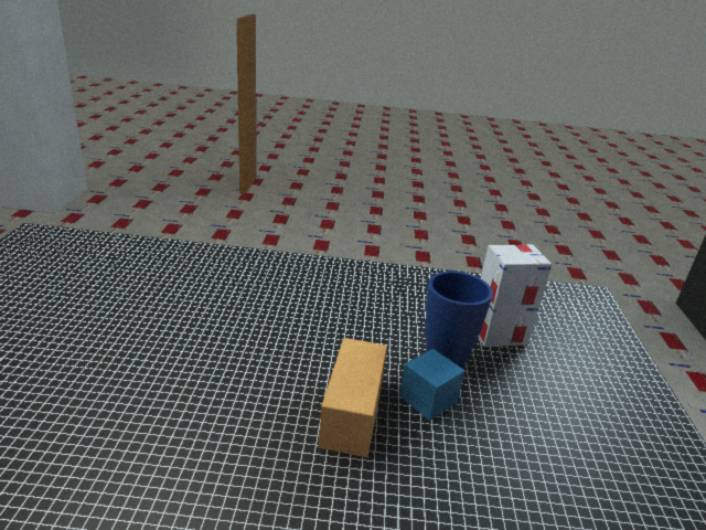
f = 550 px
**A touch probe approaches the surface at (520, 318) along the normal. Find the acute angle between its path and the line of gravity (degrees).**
90 degrees.

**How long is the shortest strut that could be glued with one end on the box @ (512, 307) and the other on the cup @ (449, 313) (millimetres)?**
29 mm.

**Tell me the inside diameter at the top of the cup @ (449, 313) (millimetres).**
60 mm.

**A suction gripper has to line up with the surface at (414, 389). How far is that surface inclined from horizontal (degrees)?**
90 degrees.

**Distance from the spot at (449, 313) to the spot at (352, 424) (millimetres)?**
155 mm.

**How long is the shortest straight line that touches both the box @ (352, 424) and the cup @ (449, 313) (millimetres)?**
55 mm.

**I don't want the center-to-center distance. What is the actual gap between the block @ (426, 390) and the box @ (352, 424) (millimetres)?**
20 mm.

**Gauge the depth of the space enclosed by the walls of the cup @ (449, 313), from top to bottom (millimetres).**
98 mm.

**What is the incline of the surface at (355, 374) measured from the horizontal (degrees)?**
0 degrees.

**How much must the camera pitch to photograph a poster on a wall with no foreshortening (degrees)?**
29 degrees.

